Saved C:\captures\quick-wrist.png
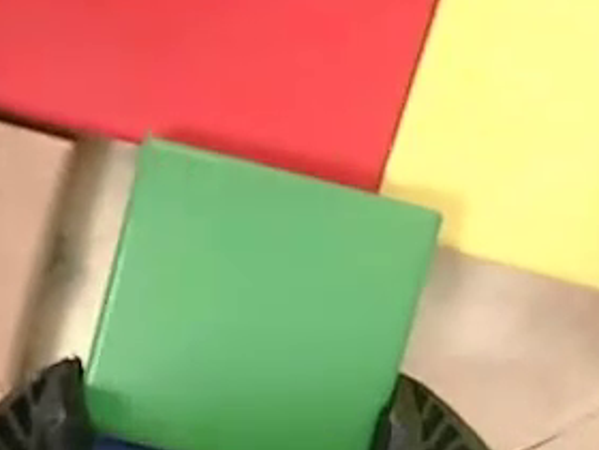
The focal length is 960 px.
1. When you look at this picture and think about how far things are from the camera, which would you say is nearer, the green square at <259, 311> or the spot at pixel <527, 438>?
The green square at <259, 311>.
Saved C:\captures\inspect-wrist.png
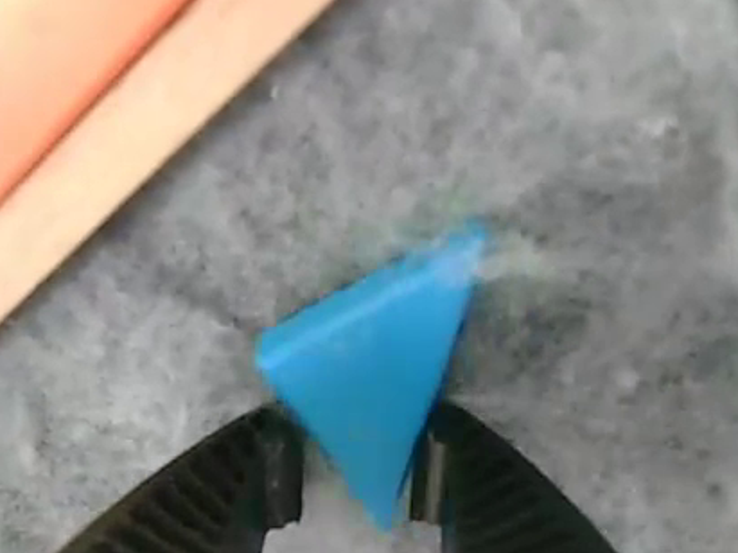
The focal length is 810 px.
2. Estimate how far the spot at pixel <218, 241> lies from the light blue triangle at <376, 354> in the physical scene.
26 millimeters.
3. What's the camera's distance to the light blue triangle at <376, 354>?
107 millimeters.
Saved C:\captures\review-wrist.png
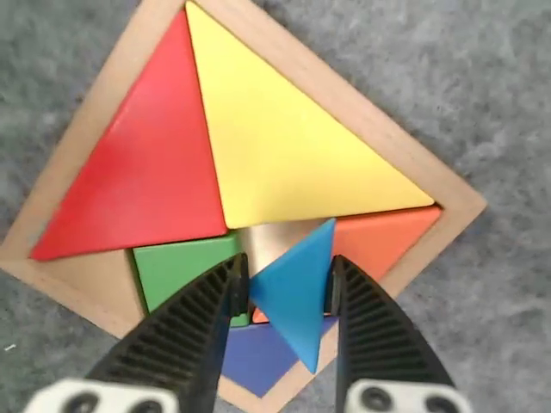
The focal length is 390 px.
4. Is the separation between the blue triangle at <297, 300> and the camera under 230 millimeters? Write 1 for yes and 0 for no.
1
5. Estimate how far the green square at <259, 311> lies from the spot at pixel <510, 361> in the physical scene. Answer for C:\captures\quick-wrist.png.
39 millimeters.
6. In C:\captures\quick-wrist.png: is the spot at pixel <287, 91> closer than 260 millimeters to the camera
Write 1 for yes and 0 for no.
1
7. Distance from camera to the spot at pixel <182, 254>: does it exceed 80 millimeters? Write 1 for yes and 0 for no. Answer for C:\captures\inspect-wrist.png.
1
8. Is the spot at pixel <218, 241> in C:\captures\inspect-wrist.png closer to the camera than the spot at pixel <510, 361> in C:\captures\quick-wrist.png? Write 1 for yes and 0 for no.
1
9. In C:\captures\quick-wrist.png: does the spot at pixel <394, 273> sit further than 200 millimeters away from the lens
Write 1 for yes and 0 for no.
0
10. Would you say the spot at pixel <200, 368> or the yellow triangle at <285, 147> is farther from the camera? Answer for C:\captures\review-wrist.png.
The yellow triangle at <285, 147>.
